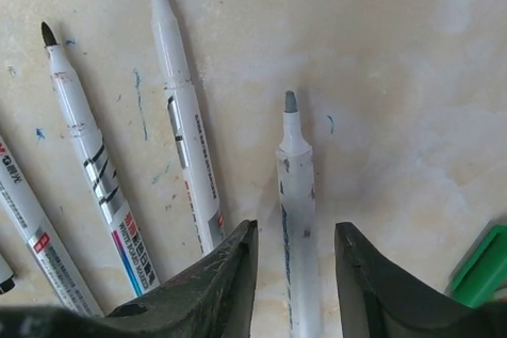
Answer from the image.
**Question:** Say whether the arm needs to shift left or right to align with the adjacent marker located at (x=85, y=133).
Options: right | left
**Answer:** left

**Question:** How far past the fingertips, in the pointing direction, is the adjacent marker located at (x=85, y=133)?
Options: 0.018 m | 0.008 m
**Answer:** 0.018 m

